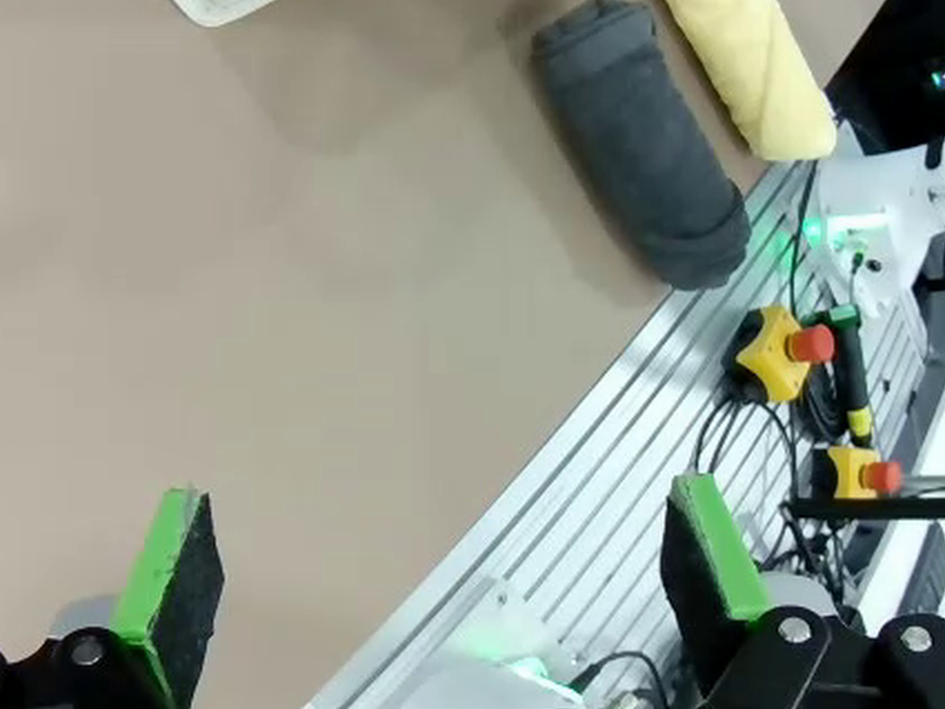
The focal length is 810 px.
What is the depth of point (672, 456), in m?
0.754
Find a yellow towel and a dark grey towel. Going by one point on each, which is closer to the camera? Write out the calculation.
Yellow towel: pixel (728, 12), depth: about 57.6 cm
Dark grey towel: pixel (634, 134), depth: about 49.0 cm
Comparison: 49.0 < 57.6
Closer: dark grey towel
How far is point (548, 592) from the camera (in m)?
0.653
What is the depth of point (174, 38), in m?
0.400
